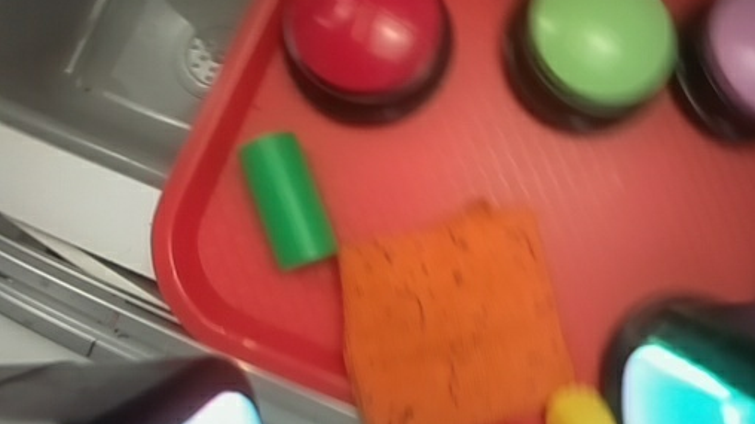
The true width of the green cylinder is 3 cm.
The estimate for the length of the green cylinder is 6 cm.
